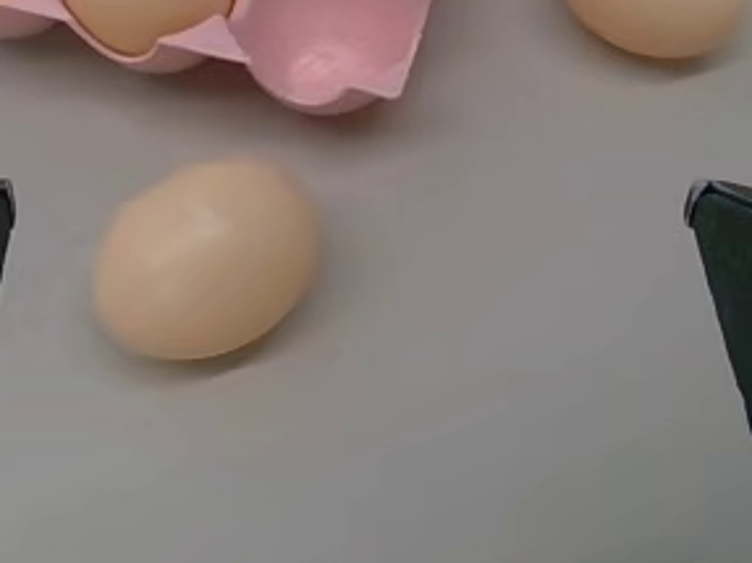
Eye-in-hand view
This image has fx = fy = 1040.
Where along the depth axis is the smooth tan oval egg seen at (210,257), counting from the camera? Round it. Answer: around 20 cm
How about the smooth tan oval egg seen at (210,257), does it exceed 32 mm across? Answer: yes
